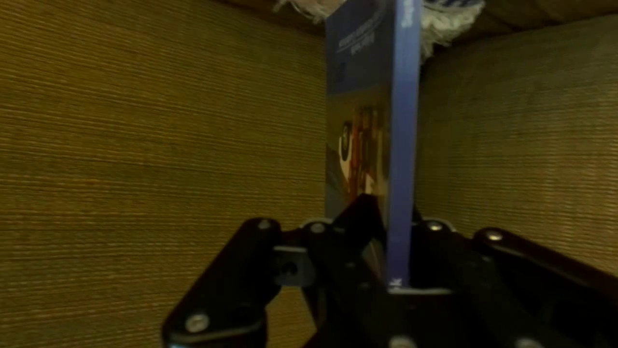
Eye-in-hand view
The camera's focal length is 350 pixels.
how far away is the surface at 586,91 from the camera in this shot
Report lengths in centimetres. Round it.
33
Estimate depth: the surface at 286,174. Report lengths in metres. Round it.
0.38
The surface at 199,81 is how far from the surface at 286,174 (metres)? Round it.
0.13
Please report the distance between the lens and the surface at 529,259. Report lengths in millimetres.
108
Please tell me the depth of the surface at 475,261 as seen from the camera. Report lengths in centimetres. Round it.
10
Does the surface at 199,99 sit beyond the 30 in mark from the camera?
No.
